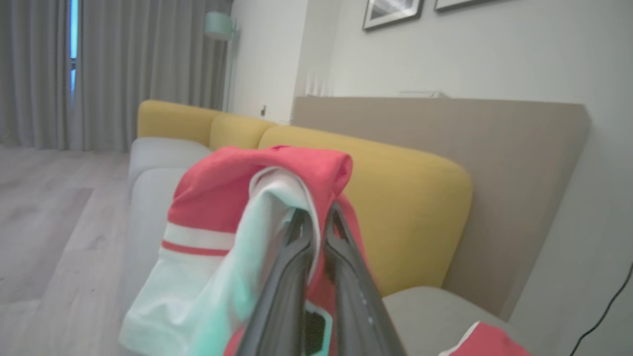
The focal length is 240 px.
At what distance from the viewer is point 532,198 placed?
26.62 inches

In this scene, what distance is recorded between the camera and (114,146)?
2644 millimetres

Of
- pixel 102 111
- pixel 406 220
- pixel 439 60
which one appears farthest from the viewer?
pixel 102 111

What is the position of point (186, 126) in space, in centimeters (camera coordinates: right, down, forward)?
(-122.6, -59.1, 224.8)

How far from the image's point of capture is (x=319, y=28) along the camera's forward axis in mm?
1683

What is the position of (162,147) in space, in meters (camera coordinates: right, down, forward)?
(-1.117, -0.309, 1.726)

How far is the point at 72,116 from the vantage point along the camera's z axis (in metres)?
2.365

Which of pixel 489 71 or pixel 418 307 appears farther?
pixel 489 71

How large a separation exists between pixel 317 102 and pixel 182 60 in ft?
7.330

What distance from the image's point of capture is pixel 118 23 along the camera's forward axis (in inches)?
93.12

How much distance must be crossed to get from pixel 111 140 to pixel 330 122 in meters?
2.655

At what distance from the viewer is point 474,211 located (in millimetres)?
796

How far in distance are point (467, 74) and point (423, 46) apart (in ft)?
1.015

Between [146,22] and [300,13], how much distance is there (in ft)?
6.526

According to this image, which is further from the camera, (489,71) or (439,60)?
(439,60)

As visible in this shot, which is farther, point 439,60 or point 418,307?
point 439,60

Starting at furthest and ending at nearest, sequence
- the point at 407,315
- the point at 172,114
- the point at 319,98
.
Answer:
the point at 172,114 → the point at 319,98 → the point at 407,315

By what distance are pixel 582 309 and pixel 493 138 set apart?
2.123ft

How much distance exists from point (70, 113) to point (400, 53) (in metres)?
3.159

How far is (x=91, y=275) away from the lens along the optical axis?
2.874 feet

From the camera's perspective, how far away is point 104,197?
1.519 meters

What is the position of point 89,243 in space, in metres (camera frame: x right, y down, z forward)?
(-1.026, 0.243, 1.049)

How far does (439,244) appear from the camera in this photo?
0.731 meters
